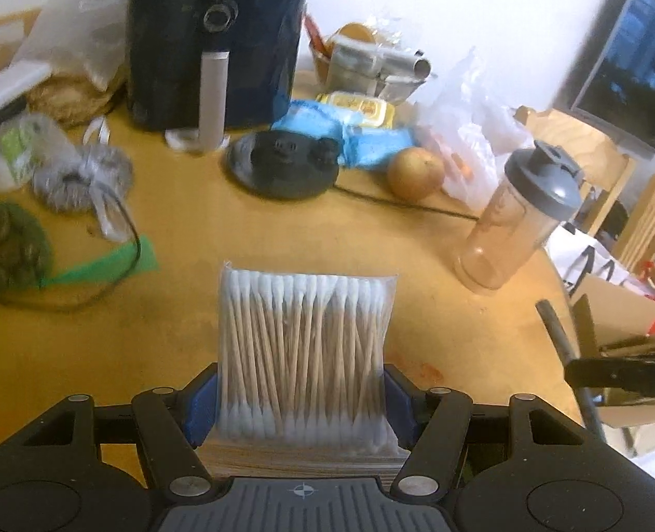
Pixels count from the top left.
### Please identify which of pixel [271, 88] and pixel [173, 240] is nearest the camera.
[A] pixel [271, 88]
[B] pixel [173, 240]
B

### Of pixel [497, 238] and pixel [126, 394], which is a longer way from the camera?
[A] pixel [497, 238]
[B] pixel [126, 394]
A

### Figure out whether pixel [499, 415] or pixel [531, 299] is nearer the camera.
[A] pixel [531, 299]
[B] pixel [499, 415]
B

### Could you estimate how far pixel [324, 241] is from the camera?
[A] 97.3 centimetres
[B] 210.5 centimetres
[C] 45.0 centimetres
[D] 455.4 centimetres
C

